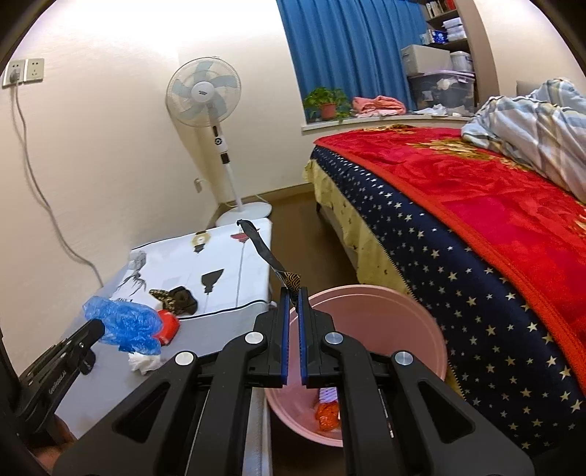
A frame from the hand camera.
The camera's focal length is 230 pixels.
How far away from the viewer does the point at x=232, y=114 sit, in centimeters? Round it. The camera is separated from the point at x=232, y=114 by 132 centimeters.
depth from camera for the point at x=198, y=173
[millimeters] Measured from the camera, the point at x=198, y=173 is 1367 millimeters away.
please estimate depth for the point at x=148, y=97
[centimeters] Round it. The camera sees the point at x=148, y=97 at a depth of 77 centimeters.
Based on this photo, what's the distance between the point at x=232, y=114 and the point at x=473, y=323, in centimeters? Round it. A straight line from the point at x=232, y=114 to the point at x=473, y=323 would be 161 centimeters long.
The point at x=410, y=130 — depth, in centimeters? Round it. The point at x=410, y=130 is at a depth of 89 centimeters.
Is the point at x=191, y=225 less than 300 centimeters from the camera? Yes
